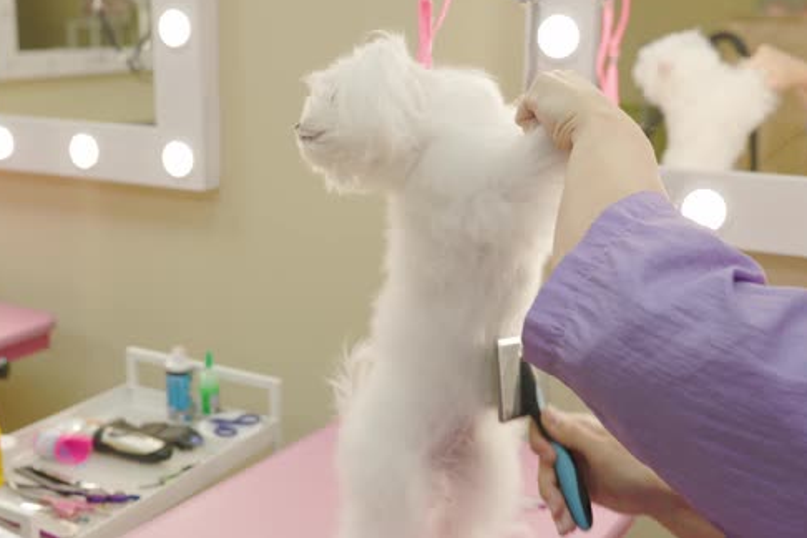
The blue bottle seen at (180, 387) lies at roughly 7.3 ft from the camera.
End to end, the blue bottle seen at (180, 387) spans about 0.4 ft.
